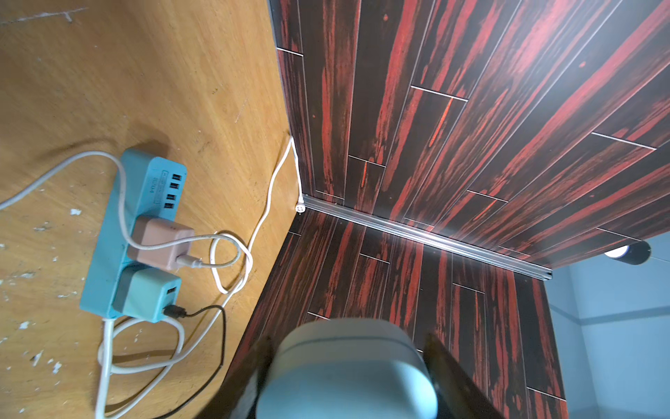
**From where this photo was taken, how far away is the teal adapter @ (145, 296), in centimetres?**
22.3 centimetres

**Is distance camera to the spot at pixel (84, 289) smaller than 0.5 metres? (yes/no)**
yes

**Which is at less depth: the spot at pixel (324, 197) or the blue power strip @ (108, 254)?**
the blue power strip @ (108, 254)

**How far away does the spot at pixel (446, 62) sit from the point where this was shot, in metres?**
0.398 metres

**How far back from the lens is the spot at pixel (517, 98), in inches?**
16.2 inches

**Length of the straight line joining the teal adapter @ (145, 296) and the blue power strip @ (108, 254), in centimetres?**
5.3 centimetres

